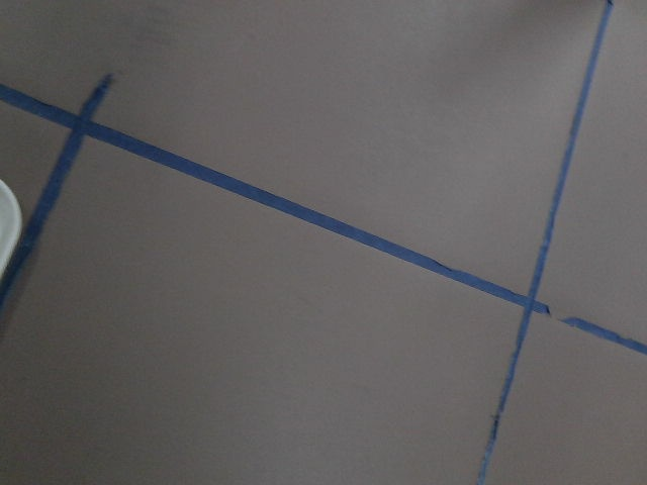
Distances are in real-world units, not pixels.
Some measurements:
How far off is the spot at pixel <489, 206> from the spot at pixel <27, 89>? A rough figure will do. around 38 centimeters
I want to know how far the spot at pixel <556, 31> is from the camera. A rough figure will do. around 48 centimeters
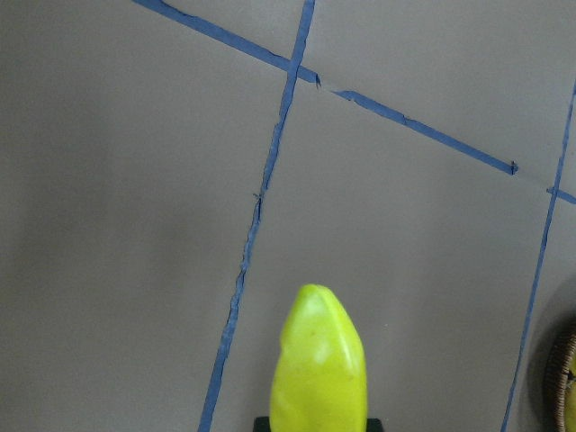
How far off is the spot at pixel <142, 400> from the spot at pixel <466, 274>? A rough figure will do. around 35 centimeters
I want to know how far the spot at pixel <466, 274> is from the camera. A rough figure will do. around 46 centimeters
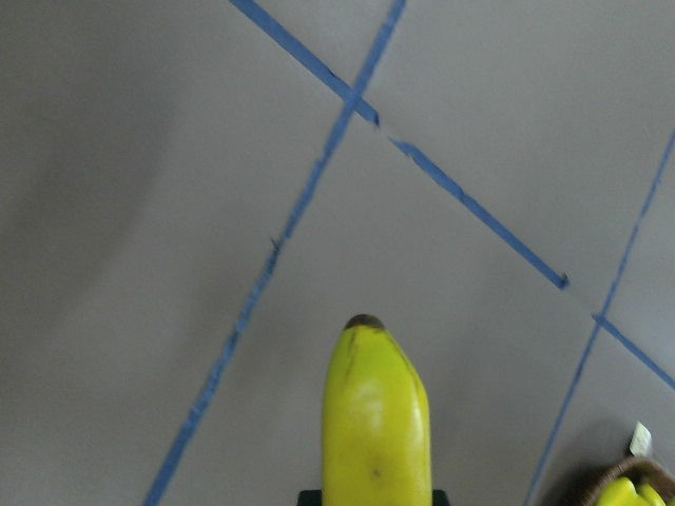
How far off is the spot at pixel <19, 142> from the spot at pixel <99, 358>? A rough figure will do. around 12 centimeters
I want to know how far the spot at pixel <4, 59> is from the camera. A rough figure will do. around 23 centimeters
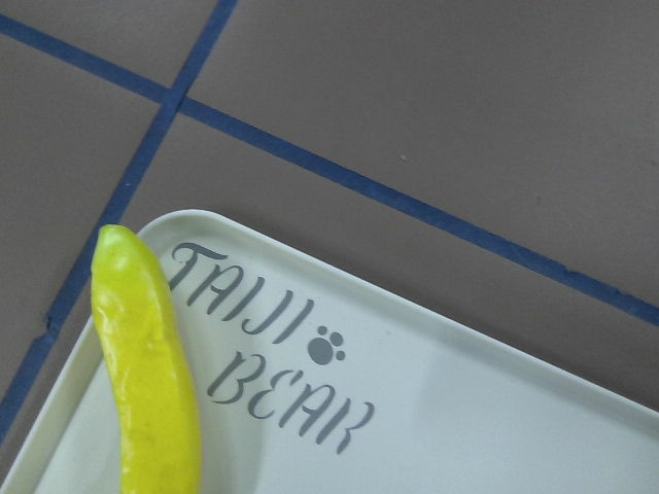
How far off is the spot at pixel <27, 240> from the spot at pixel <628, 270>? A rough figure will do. around 33 centimeters
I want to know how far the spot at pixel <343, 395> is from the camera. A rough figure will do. around 25 centimeters
